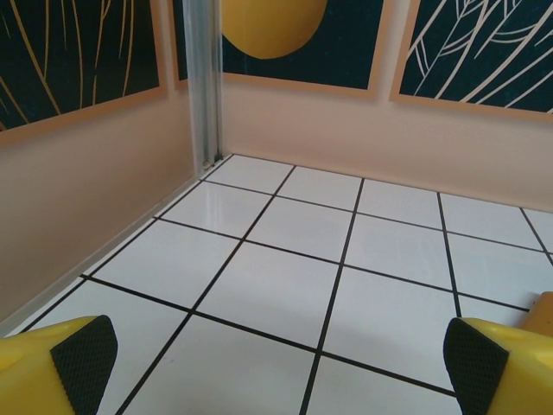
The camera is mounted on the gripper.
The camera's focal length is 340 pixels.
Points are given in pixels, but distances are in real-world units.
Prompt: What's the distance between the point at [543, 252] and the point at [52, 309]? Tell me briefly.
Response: 45.6 centimeters

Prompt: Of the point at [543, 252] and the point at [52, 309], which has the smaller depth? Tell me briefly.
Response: Going with the point at [52, 309].

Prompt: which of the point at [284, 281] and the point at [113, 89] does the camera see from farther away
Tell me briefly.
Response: Looks like the point at [113, 89].

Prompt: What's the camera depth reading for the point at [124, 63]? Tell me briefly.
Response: It's 37.3 centimeters away.

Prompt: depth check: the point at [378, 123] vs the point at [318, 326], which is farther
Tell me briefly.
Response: the point at [378, 123]

